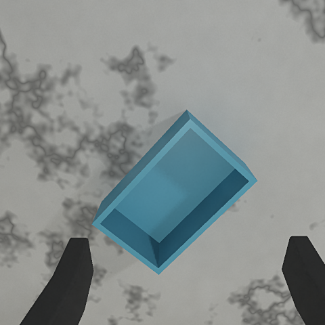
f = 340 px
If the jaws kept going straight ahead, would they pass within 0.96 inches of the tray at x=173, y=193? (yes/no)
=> No.
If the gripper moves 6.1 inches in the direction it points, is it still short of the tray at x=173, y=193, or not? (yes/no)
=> No.
